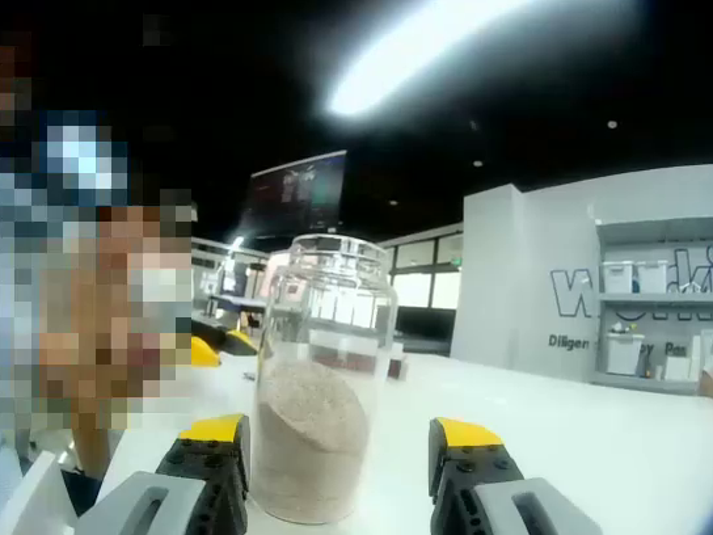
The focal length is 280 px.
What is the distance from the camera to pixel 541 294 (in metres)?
2.32

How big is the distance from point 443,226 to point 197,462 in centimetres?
449.4

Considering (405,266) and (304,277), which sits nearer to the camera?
(304,277)

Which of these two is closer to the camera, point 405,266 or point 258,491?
point 258,491

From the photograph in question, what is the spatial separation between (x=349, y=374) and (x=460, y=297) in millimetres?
3088

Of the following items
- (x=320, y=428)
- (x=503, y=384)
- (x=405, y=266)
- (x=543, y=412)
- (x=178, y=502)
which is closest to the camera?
(x=178, y=502)

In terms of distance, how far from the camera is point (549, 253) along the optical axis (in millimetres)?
2321

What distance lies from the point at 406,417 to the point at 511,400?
30.7cm

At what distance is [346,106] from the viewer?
6.442 ft

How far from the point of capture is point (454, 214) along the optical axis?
12.689 feet

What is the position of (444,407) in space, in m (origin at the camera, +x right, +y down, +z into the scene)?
(0.157, 0.238, 0.423)

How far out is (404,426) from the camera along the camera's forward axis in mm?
316

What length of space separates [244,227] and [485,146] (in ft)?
7.86

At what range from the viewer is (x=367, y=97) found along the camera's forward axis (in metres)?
1.83

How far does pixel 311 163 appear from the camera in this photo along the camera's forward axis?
1127 millimetres

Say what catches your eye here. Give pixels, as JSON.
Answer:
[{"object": "glass jar", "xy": [317, 403]}, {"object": "white table", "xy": [653, 449]}]

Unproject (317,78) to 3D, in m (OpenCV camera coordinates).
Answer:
(-0.292, -1.609, 1.942)

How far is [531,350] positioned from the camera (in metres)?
2.29
